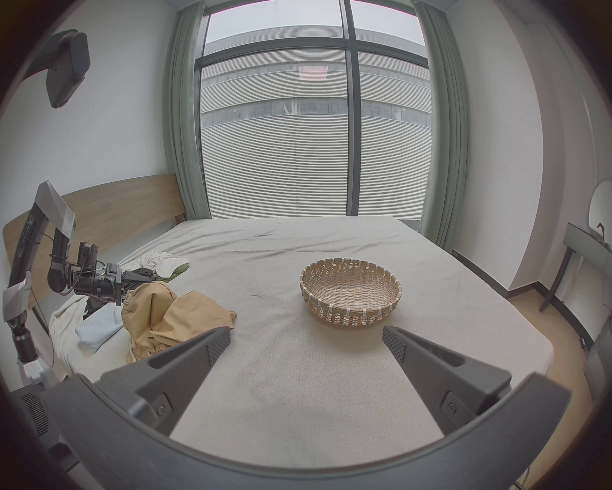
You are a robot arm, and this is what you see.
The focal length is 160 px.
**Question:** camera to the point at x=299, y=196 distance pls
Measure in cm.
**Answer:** 147.2

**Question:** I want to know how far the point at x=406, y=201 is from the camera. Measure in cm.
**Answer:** 134.7

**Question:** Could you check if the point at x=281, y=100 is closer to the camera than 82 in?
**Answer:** Yes

